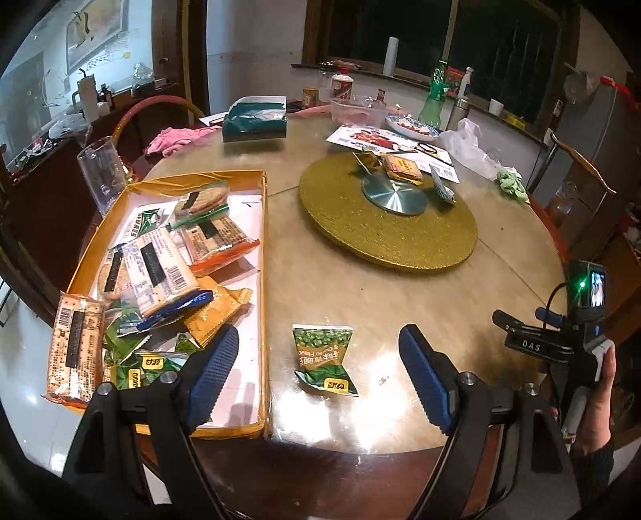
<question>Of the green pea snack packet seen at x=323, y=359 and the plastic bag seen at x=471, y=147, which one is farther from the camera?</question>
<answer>the plastic bag</answer>
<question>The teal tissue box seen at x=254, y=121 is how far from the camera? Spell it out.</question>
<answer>forty-four centimetres</answer>
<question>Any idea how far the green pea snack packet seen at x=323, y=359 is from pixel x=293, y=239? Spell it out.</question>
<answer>nineteen centimetres</answer>
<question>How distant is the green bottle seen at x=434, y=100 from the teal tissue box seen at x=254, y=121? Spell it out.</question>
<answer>sixty-seven centimetres</answer>
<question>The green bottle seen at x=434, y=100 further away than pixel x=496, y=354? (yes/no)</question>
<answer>yes</answer>
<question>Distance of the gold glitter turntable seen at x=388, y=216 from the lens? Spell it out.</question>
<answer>thirty-five centimetres</answer>
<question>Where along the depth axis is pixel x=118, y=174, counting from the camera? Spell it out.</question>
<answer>thirty-one centimetres</answer>
